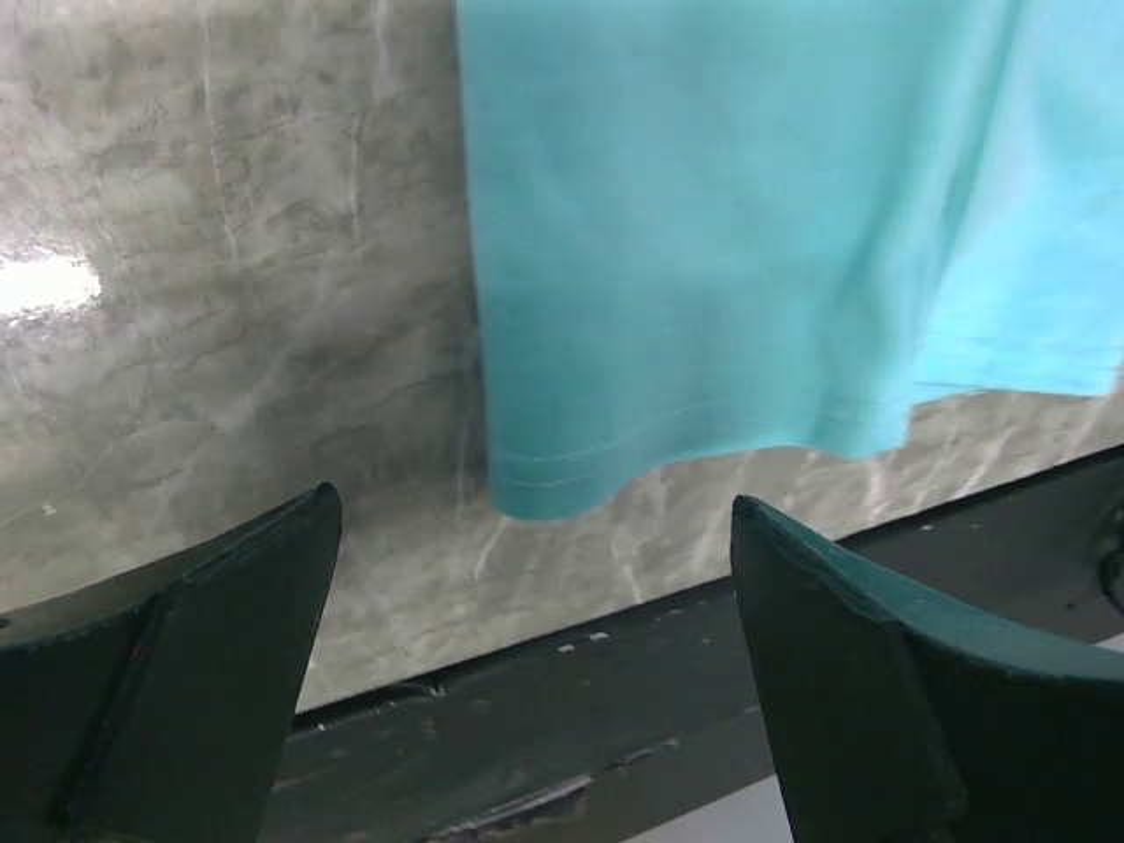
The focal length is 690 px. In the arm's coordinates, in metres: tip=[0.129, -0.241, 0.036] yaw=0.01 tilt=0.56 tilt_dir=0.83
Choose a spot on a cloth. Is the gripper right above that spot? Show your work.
Cloth: at (770, 220)
Spot straight below the gripper: (504, 465)
Offset right in the picture ≈ 0.067 m
Offset up in the picture ≈ 0.053 m
Picture right, in the arm's axes = (cos(yaw), sin(yaw)) = (cos(0.01), sin(0.01)) = (1.000, 0.010)
Picture up, in the arm's axes = (-sin(yaw), cos(yaw)) = (-0.010, 1.000)
Move = offset right · picture right + offset up · picture up = 0.067 · (1.000, 0.010) + 0.053 · (-0.010, 1.000) = (0.066, 0.054) m
Goal = tip + move = (0.129, -0.241) + (0.066, 0.054) = (0.195, -0.187) m
Distance to move = √(0.066² + 0.054²) = 0.085 m
Lined up (within 0.02 m)? 0.085 ≥ 0.02, so no
